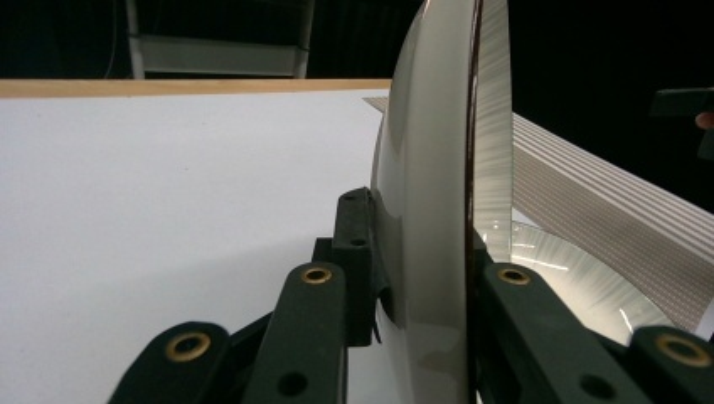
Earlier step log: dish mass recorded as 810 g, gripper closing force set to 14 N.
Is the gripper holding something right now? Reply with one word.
Yes
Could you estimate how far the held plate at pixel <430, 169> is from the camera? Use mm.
71 mm
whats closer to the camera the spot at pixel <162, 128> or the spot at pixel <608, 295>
the spot at pixel <608, 295>
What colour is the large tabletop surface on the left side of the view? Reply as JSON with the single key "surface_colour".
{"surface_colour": "white"}
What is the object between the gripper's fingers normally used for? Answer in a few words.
Serving or eating food
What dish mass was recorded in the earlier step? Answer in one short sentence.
The recorded dish mass was 810 g.
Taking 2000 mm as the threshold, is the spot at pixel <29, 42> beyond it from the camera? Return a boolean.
false
